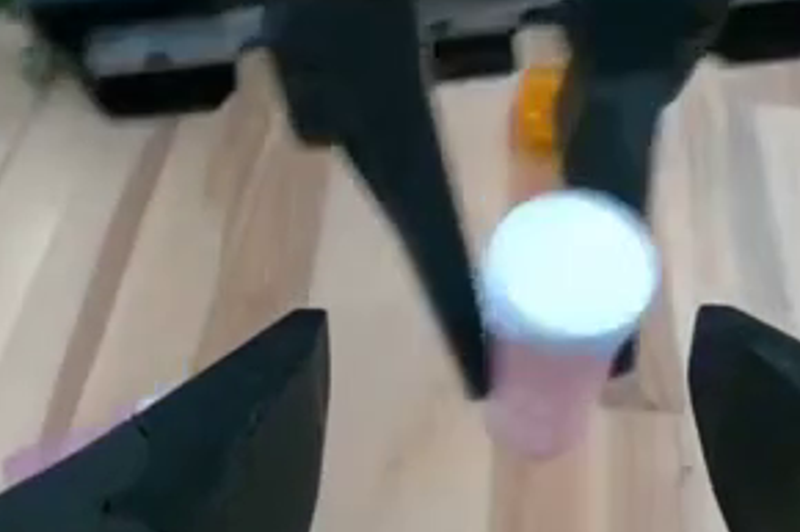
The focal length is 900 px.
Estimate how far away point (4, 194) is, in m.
0.453
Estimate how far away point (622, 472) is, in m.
0.356
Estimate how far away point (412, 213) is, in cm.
17.0
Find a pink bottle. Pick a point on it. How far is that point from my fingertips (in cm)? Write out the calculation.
Where the fingertips would meet: at (517, 349), depth ≈ 10.9 cm
Pink bottle: at (569, 263), depth ≈ 13.3 cm
Forward = object depth - fingertip depth = 13.3 - 10.9 = 2.4 cm
Right of the fingertips ≈ 1.0 cm
Down from the fingertips ≈ -0.9 cm
Distance = sqrt(forward^2 + right^2 + down^2) = sqrt(2.4^2 + 1.0^2 + (-0.9)^2) = 2.8 cm
